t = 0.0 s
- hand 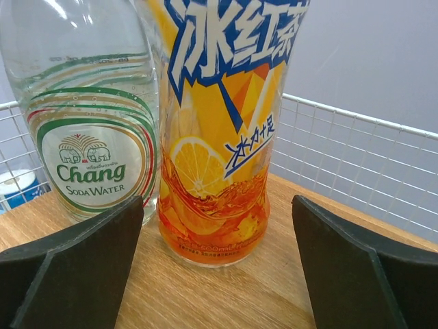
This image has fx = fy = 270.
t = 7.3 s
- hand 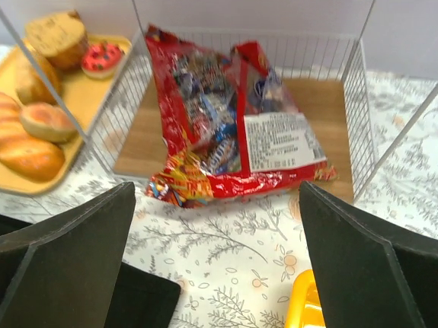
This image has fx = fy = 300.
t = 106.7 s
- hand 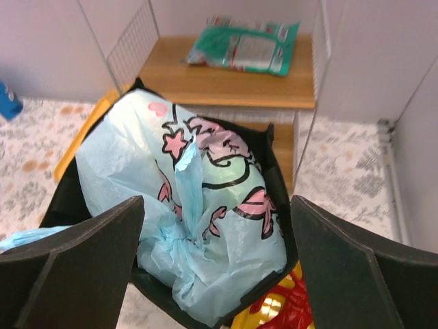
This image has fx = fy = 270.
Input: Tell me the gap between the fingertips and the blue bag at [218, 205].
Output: About 10.6 cm.
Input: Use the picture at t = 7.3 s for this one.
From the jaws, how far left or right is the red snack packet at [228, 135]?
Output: Right: 1.1 cm.
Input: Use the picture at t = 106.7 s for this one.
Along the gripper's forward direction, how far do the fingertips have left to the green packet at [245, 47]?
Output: About 34.3 cm.
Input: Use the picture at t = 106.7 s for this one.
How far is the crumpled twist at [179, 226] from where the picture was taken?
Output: About 30.8 cm.
